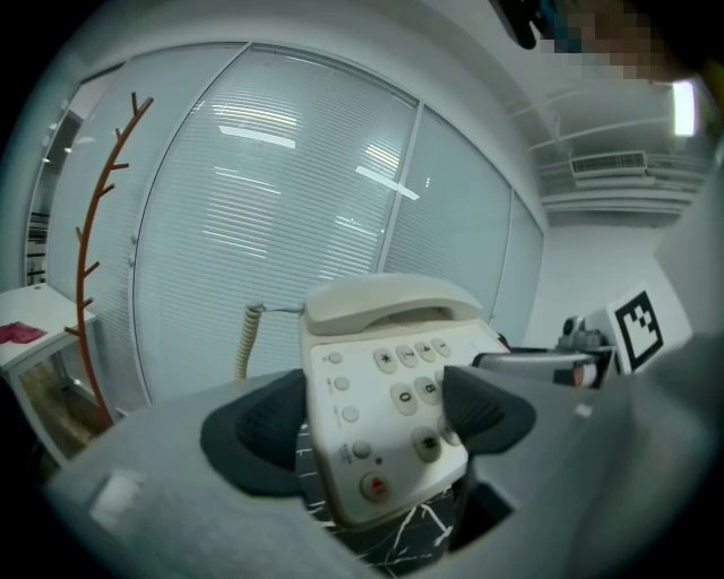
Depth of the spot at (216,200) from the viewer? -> About 565mm
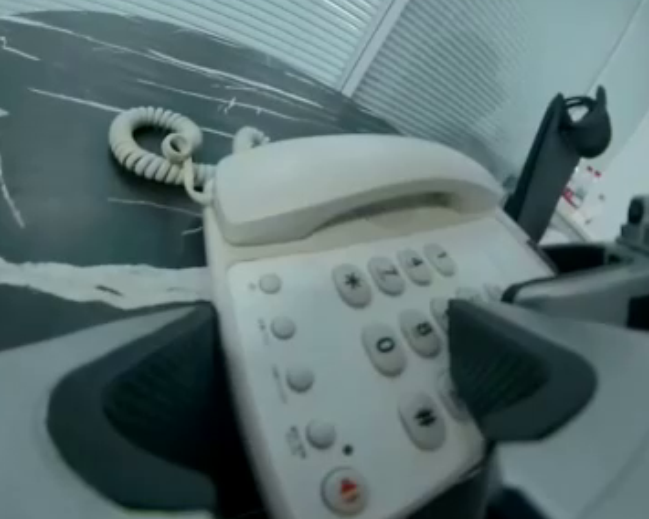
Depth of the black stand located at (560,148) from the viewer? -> About 733mm
